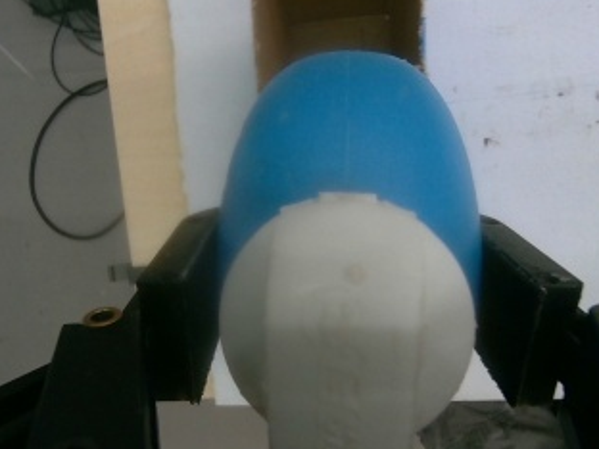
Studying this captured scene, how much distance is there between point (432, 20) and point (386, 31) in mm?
44

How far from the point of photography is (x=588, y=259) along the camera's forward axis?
39.2 centimetres

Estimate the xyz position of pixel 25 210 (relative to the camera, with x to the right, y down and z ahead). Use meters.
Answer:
(-0.789, -0.041, 1.186)

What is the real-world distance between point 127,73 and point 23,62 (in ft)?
3.107

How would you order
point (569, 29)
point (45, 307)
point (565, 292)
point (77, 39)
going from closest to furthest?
point (565, 292) → point (569, 29) → point (77, 39) → point (45, 307)

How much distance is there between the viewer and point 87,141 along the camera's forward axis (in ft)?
3.735

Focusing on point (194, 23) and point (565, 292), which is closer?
point (565, 292)

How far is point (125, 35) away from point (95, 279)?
908 mm

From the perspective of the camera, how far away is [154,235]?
1.541ft

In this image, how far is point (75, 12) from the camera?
1.108 meters

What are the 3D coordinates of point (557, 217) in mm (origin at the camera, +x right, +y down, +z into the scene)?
(242, -6, 391)

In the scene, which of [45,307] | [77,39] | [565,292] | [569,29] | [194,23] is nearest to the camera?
[565,292]

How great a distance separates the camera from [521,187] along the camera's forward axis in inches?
15.48

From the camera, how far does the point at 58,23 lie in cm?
111.9

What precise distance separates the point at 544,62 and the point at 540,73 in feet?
0.034

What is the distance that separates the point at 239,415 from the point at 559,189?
103.1 centimetres

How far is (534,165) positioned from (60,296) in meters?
1.253

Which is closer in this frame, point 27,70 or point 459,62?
point 459,62

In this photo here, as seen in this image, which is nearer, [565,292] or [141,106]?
[565,292]

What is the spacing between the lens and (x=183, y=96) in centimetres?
43.4

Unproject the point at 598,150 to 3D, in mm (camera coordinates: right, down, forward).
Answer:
(273, -68, 381)

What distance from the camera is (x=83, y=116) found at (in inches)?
44.63

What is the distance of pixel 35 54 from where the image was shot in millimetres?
1137
